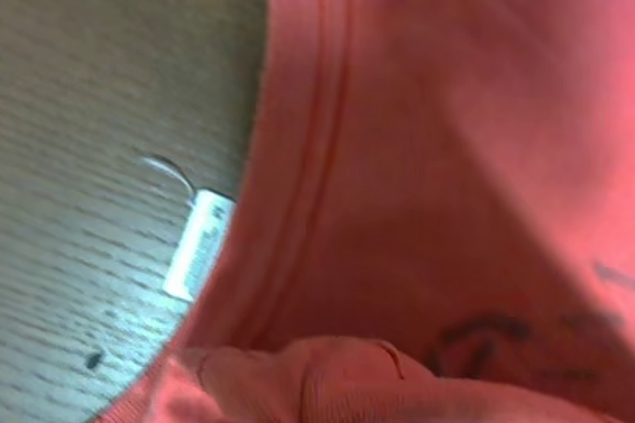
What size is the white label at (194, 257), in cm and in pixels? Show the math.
True span ~ 3.2 cm
Edge pixels: (180, 297), (217, 196)
Span in pixels = sqrt((217 - 180)**2 + (297 - 196)**2) = 108 px
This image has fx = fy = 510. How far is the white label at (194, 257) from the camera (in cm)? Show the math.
Depth = focal length * true span / span in pixels = 510 * 3.2 / 108 = 15.1 cm
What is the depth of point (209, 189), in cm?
14.3
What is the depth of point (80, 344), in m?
0.150
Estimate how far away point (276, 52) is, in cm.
13.6
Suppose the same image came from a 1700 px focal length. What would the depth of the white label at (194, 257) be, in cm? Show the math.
Depth = focal length * true span / span in pixels = 1700 * 3.2 / 108 = 50.4 cm
